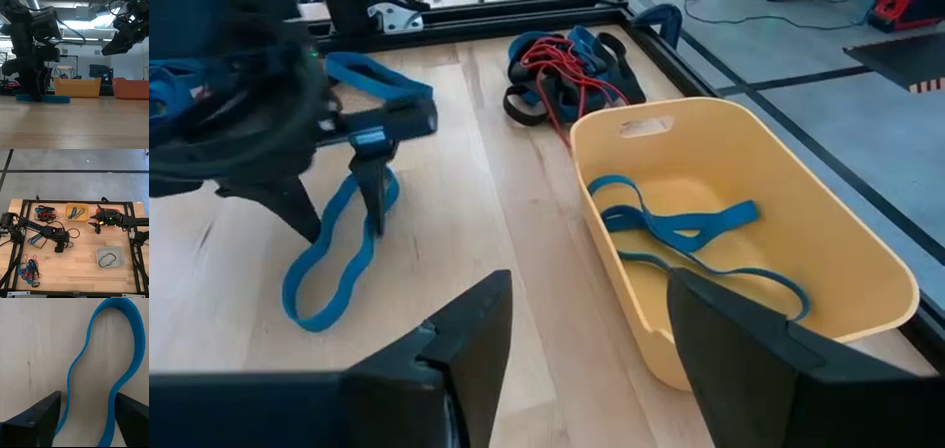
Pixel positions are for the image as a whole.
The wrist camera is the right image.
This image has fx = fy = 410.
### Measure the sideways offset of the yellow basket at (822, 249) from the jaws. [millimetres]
right: 167

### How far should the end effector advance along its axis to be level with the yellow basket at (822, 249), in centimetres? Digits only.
14.0

